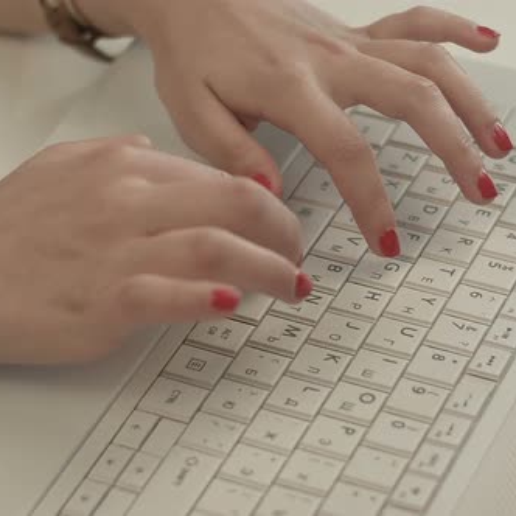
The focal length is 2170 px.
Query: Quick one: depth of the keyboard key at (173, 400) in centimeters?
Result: 55.7
